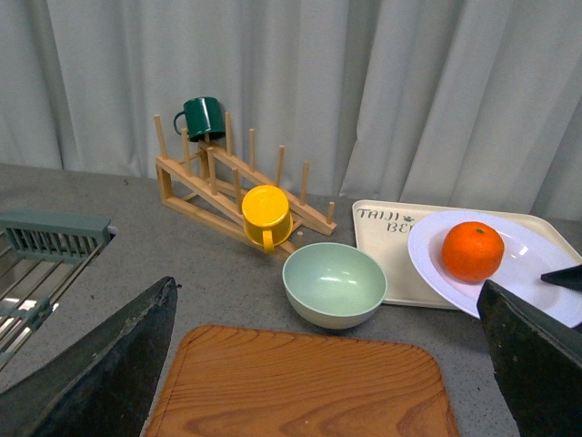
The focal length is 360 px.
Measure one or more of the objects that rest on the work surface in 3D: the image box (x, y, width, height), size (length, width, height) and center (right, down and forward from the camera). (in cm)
1. light green bowl: [282, 242, 105, 88]; [13.7, 13.2, 5.7]; [5.7, 9.9, 48.5] cm

